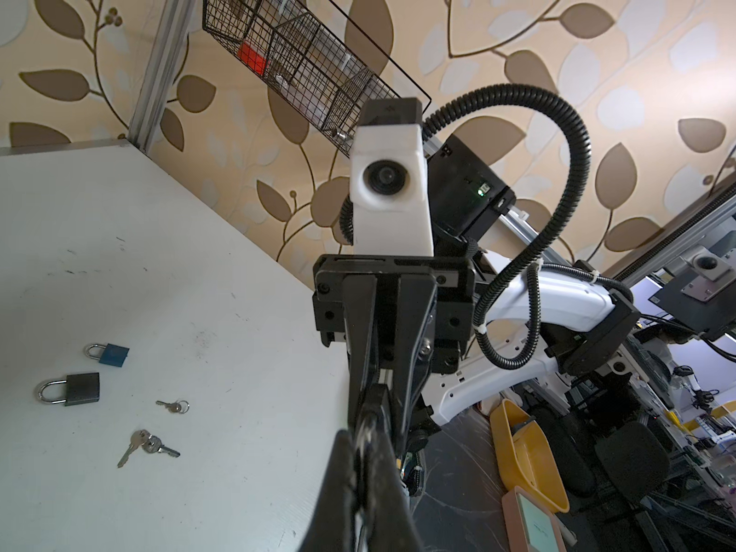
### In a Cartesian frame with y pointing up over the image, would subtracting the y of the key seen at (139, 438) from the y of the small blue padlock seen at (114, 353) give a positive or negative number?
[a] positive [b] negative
a

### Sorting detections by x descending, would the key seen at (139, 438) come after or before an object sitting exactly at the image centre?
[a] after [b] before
a

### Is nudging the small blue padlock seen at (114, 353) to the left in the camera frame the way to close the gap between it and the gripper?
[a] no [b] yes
a

